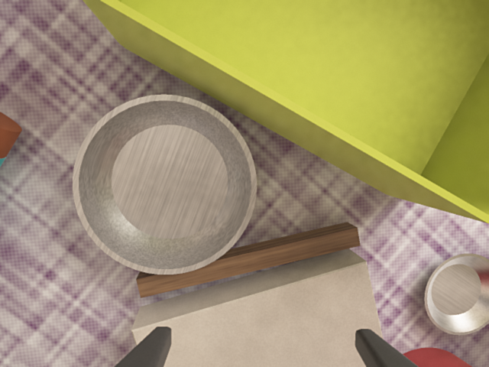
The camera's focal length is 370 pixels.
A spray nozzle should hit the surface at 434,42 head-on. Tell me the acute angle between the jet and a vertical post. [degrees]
approx. 0°
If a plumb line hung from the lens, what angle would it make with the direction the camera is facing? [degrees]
approx. 9°
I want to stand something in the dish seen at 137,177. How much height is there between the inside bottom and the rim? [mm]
approx. 20mm
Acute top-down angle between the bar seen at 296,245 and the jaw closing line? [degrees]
approx. 13°
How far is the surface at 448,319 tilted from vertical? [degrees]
approx. 47°
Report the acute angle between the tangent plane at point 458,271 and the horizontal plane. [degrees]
approx. 0°
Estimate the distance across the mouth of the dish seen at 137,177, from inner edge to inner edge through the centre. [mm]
approx. 85mm
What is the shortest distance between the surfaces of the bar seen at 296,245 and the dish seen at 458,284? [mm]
approx. 51mm
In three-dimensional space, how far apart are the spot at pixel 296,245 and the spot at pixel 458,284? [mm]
approx. 113mm
